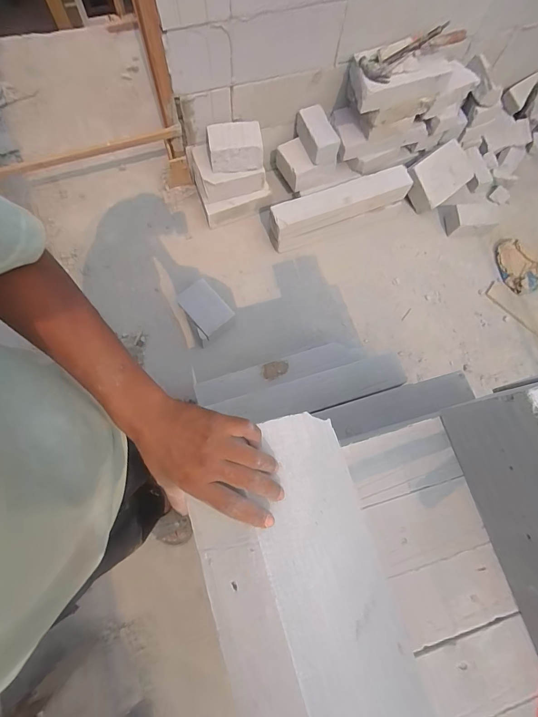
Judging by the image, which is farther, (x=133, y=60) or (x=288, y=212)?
(x=133, y=60)

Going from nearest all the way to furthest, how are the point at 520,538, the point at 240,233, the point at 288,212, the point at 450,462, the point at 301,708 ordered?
the point at 301,708, the point at 520,538, the point at 450,462, the point at 288,212, the point at 240,233

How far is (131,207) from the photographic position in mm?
1536

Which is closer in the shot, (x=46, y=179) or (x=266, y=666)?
(x=266, y=666)

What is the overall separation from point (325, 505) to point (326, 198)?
4.227 feet

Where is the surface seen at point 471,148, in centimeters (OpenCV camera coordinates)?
(91.3, -94.9, 163.2)

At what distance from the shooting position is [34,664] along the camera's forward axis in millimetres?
1073

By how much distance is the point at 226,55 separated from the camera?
3.835 feet

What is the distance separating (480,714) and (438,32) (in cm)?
177.5

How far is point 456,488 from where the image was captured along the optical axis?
0.571 m

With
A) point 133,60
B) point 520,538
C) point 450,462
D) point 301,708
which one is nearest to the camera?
point 301,708

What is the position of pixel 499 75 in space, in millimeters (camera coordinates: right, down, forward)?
(1035, -1274, 1625)

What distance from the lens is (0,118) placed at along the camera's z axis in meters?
1.731

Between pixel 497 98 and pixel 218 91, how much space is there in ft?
3.800

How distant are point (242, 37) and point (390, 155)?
0.721 meters

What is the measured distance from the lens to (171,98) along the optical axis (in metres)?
1.235

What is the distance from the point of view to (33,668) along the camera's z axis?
106.8 cm

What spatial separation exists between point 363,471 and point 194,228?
1.307 m

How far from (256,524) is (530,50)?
7.240ft

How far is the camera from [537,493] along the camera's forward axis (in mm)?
447

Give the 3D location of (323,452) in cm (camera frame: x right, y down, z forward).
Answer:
(7.2, 12.3, 47.3)

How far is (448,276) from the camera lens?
1585 mm

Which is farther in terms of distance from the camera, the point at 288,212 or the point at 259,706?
the point at 288,212
